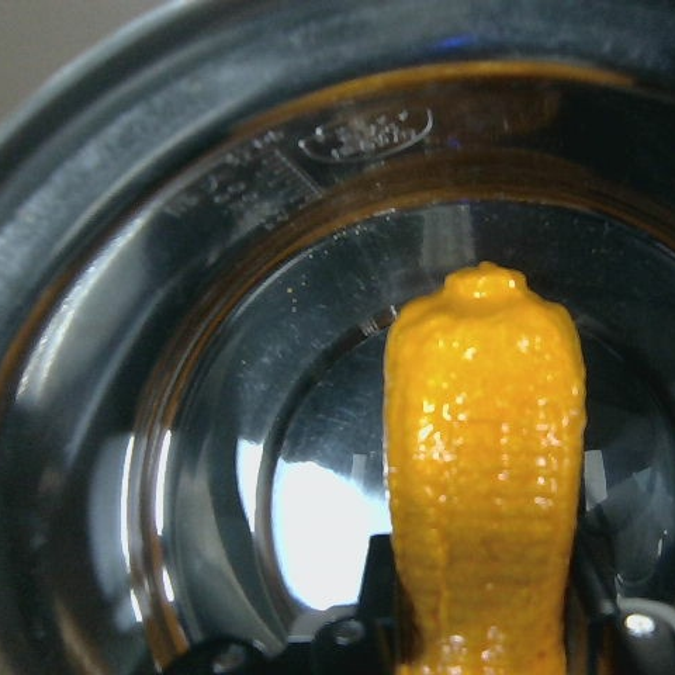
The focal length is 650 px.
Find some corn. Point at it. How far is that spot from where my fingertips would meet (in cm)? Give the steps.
Where the fingertips would meet: pixel (475, 577), depth ≈ 16.0 cm
Corn: pixel (484, 414), depth ≈ 13.0 cm
Forward = object depth − fingertip depth = 13.0 − 16.0 = -3.0 cm
Right of the fingertips ≈ 0.0 cm
Down from the fingertips ≈ -4.4 cm
Total distance = √(forward² + right² + down²) = √((-3.0)² + 0.0² + (-4.4)²) = 5.3 cm
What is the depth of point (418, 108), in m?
0.143
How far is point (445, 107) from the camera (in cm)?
14.4
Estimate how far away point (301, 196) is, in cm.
16.0
